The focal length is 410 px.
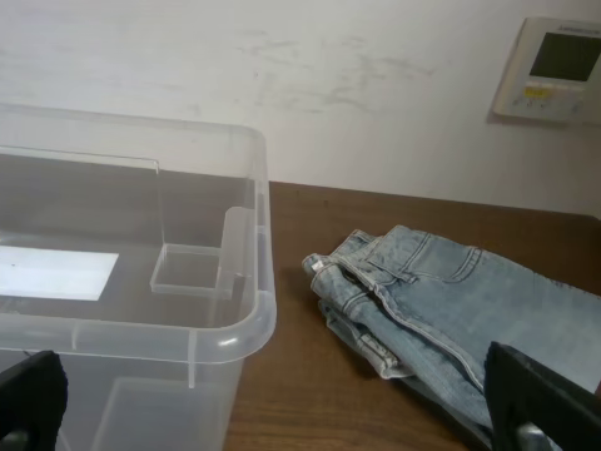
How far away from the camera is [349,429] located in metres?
0.279

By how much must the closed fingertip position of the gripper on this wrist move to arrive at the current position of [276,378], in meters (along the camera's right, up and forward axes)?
(-0.009, -0.080, 0.208)

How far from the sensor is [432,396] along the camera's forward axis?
30.1 cm

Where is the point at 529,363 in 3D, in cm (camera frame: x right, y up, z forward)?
(4.3, -2.6, 8.2)

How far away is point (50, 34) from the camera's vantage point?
0.504 m

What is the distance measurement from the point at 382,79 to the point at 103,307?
0.459 meters

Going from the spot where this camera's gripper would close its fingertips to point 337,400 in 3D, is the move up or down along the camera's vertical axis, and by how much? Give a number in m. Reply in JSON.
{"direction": "down", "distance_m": 0.091}

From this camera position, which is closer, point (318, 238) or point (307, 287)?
point (307, 287)

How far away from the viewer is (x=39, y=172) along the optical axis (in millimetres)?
361

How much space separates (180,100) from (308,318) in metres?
0.375

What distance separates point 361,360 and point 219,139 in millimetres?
227

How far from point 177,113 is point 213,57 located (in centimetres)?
9.5

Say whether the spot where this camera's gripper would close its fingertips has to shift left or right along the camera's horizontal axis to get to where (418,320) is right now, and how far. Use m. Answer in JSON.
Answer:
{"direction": "right", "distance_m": 0.101}

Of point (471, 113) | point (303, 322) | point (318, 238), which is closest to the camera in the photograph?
point (303, 322)

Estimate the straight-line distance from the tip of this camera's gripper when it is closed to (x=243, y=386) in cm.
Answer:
21.6

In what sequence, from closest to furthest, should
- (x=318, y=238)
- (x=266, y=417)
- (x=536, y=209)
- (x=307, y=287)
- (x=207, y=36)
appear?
(x=266, y=417), (x=307, y=287), (x=318, y=238), (x=207, y=36), (x=536, y=209)

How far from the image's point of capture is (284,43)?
0.544m

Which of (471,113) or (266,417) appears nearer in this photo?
(266,417)

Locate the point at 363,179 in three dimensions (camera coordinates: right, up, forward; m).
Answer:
(0.096, 0.071, 0.643)

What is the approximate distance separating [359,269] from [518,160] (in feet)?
1.385

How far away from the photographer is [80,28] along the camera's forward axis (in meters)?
0.506

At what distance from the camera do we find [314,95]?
58.0 cm

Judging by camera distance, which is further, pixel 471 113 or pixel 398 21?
pixel 471 113

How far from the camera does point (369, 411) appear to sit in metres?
0.294

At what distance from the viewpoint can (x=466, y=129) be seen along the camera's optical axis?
0.612 meters

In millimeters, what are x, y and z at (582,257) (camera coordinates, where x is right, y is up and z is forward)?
(363, -41, 563)

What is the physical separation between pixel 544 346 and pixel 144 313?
32.8cm
